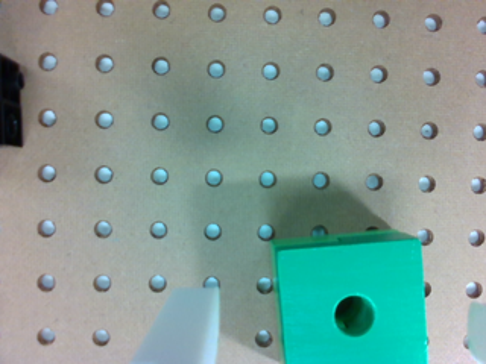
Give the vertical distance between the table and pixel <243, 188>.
0.0 centimetres.
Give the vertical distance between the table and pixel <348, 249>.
3.0 centimetres.
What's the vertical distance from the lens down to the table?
22.0 centimetres.
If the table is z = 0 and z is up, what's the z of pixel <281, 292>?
3.0 centimetres.
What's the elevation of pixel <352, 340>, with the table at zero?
3.0 centimetres.
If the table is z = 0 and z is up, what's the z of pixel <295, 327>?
2.9 centimetres.
